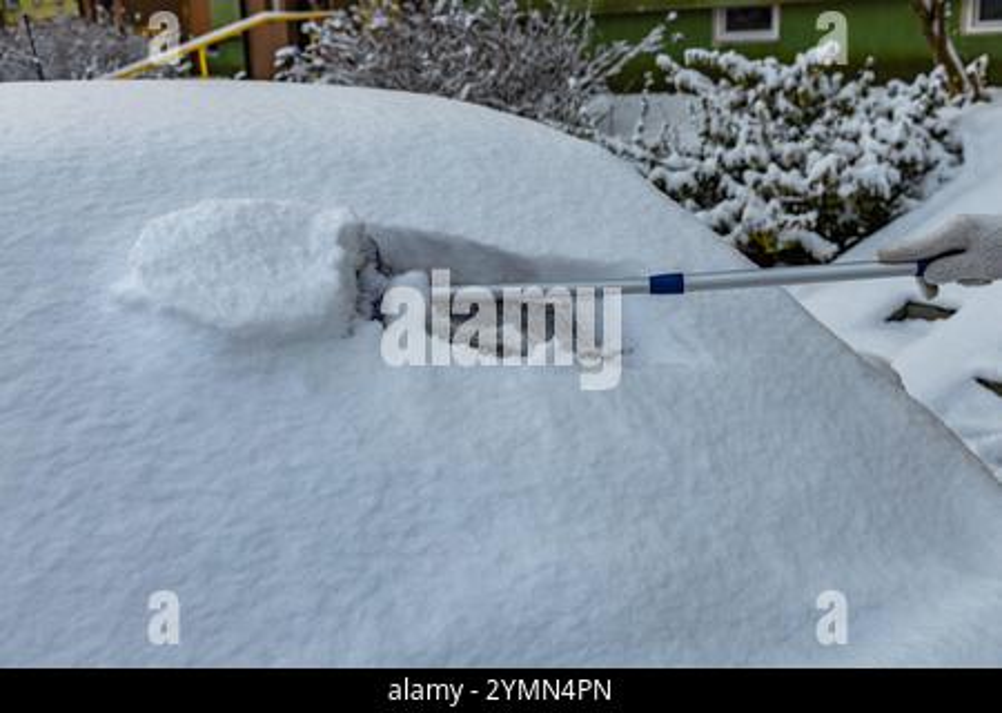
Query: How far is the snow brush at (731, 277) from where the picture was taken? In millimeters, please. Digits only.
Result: 2908
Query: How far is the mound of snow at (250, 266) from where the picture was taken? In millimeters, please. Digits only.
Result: 2729
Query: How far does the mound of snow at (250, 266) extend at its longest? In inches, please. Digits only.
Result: 14.9
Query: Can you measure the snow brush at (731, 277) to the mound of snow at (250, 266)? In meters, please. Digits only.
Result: 0.838
